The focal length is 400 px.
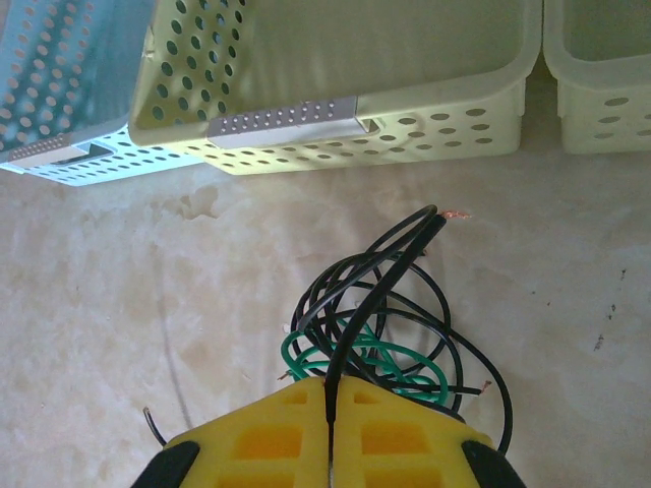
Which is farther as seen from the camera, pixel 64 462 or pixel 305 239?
pixel 64 462

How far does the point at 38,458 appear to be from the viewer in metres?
0.337

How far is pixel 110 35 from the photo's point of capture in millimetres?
419

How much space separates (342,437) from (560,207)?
177mm

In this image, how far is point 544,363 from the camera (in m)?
0.183

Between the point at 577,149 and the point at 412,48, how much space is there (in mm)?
116

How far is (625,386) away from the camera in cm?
16.8

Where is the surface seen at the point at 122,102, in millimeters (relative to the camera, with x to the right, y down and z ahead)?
(-196, -141, 383)

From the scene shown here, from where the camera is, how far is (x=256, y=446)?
71 mm

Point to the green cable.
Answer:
(392, 358)

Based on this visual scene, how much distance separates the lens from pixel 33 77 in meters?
0.364

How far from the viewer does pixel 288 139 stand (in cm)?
18.4

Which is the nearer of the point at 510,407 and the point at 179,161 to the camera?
the point at 510,407

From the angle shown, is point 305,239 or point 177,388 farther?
point 177,388

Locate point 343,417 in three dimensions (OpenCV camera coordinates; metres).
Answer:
(0.003, 0.030, 0.072)

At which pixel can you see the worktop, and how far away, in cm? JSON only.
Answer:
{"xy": [123, 306], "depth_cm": 32.8}

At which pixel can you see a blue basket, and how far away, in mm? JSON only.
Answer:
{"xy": [61, 92], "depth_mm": 385}

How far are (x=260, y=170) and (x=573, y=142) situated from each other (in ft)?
0.599

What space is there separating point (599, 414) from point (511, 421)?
36 mm

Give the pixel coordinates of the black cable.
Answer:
[422,223]

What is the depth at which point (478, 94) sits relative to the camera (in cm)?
13.7
